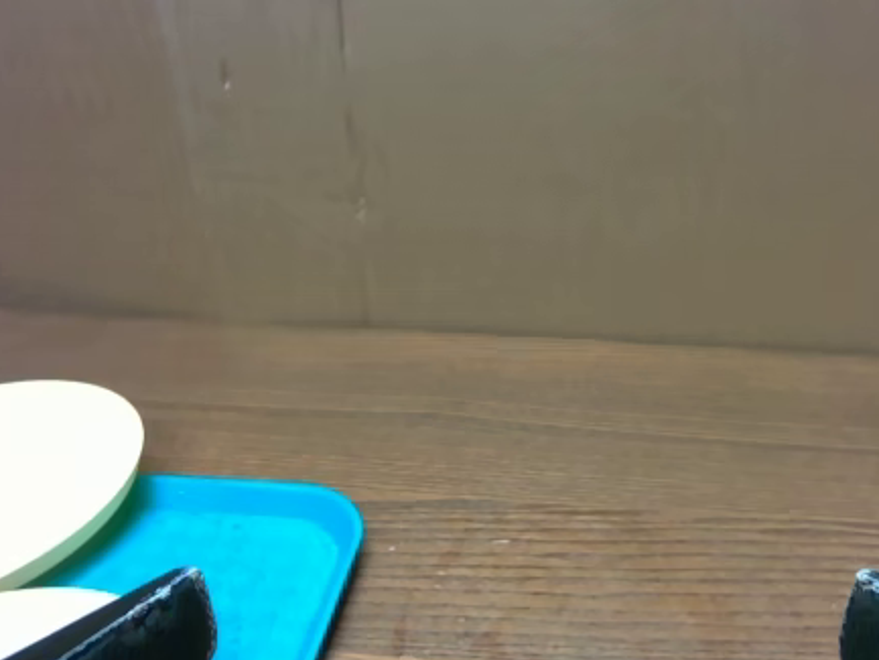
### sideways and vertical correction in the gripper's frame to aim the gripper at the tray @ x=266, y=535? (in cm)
14.5 centimetres left / 16.9 centimetres down

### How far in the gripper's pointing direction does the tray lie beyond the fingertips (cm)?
22.2 centimetres

